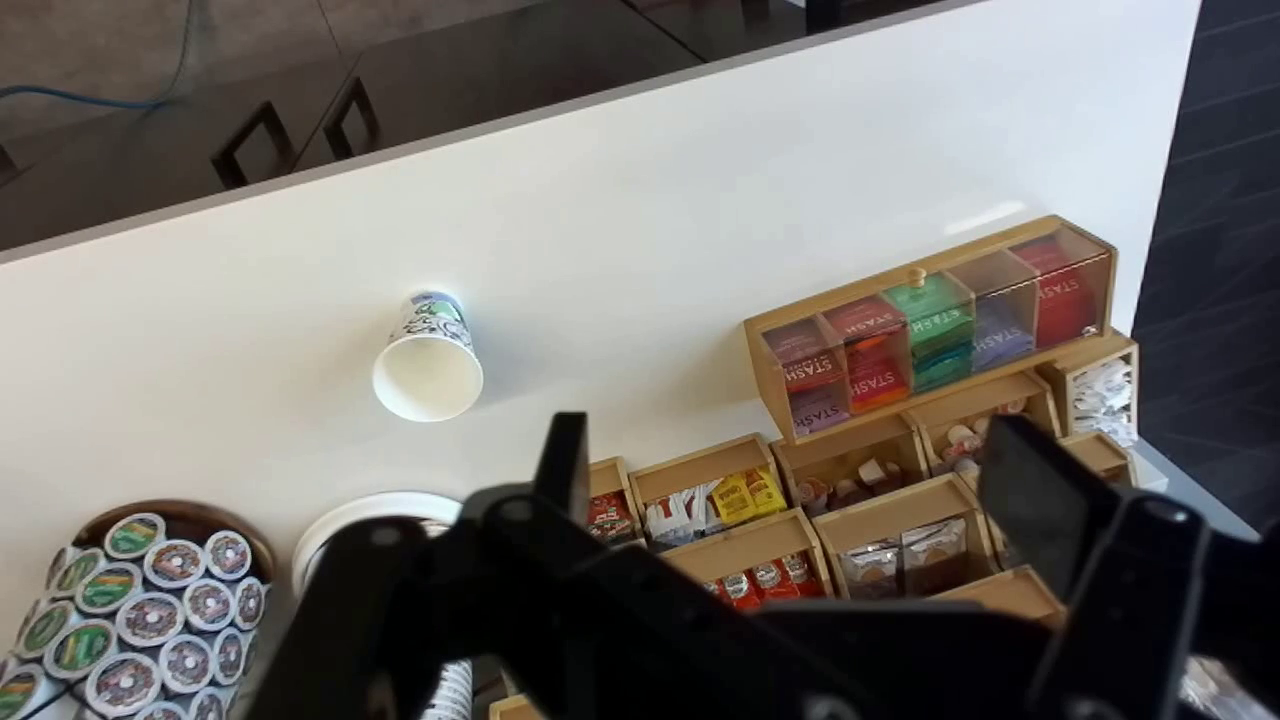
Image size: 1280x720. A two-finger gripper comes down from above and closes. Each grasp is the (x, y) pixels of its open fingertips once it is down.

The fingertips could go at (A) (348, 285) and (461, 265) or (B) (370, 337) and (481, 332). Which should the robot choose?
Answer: B

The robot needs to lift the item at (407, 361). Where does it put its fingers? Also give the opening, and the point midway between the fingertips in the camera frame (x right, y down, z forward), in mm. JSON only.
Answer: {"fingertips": [[368, 351], [473, 324]], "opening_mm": 90, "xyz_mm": [-190, -21, 621]}

